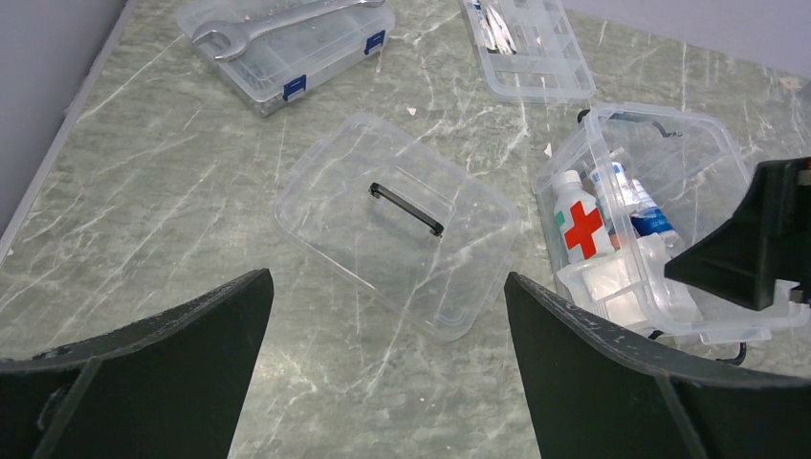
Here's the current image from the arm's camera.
With respect to the gripper tips, the lateral displacement of the white bottle @ (586, 241) is 18.5cm to the right.
Measured along the approach axis, the fingertips are short of the white bottle @ (586, 241) by 17.1cm.
